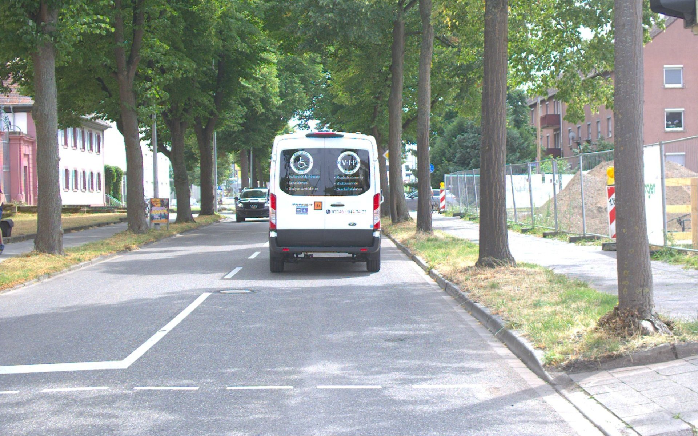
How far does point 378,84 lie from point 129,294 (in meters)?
35.8

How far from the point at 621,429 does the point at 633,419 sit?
6.5 inches

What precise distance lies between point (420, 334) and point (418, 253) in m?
14.9

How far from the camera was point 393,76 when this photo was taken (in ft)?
177

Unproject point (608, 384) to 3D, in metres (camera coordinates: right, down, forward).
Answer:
(1.98, 1.29, 9.43)

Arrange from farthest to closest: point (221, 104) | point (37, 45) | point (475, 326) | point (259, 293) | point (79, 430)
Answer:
point (221, 104), point (37, 45), point (259, 293), point (475, 326), point (79, 430)

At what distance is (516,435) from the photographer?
7.81m

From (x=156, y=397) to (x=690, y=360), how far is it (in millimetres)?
4144

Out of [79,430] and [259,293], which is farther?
[259,293]

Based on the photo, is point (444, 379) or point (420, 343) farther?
point (420, 343)

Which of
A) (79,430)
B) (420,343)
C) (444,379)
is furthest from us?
(420,343)

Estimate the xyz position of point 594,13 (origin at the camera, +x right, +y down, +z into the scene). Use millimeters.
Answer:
(3598, -2884, 18114)

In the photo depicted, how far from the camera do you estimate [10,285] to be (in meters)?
20.3

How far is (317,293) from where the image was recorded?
59.7 feet

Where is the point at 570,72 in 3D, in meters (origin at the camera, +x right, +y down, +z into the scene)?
(3.85, -2.41, 21.42)

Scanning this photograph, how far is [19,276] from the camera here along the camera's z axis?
2215cm

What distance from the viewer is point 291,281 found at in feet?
67.5

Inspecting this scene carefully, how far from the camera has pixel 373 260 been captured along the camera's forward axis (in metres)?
22.2

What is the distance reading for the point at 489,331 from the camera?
44.3 ft

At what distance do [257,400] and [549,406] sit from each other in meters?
2.11

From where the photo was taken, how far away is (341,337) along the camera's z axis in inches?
511

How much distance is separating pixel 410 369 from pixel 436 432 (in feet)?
8.87

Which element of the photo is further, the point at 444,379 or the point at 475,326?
the point at 475,326
